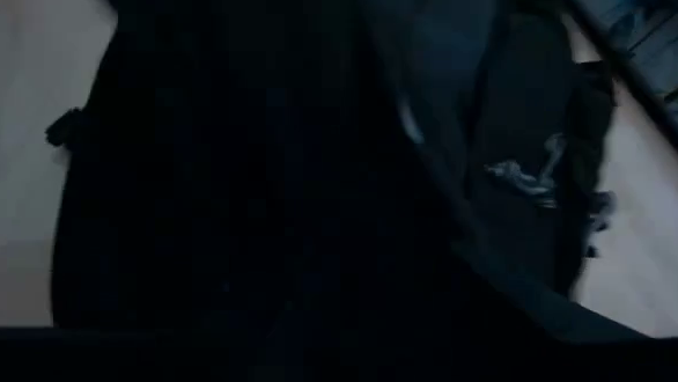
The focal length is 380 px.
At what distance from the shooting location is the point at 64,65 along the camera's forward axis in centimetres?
24.0

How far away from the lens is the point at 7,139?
0.206 meters

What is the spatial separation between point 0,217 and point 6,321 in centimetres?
5.3

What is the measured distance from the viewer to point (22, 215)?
0.624ft

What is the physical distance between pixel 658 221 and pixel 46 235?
49.9 centimetres

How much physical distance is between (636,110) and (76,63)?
0.602 metres

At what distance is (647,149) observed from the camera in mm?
432

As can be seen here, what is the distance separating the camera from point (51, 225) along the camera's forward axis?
0.631ft

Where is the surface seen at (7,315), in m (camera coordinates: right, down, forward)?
(-0.149, 0.056, 0.169)

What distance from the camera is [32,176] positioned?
0.201 meters

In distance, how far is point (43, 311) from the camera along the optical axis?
0.571 feet

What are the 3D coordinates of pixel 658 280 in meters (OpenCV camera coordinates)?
(0.279, 0.078, 0.323)

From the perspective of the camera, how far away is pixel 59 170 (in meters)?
0.207

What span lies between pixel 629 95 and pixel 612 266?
30.4 centimetres

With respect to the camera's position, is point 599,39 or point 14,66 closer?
point 14,66

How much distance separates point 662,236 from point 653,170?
95mm

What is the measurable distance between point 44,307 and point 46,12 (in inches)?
8.03

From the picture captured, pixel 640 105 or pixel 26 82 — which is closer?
pixel 26 82

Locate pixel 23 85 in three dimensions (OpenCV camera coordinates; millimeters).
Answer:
(-190, -64, 224)

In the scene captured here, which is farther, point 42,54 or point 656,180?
point 656,180

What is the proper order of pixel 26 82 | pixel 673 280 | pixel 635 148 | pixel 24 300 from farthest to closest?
pixel 635 148, pixel 673 280, pixel 26 82, pixel 24 300

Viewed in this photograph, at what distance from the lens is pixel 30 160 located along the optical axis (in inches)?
8.05

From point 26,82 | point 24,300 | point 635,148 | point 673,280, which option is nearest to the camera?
point 24,300
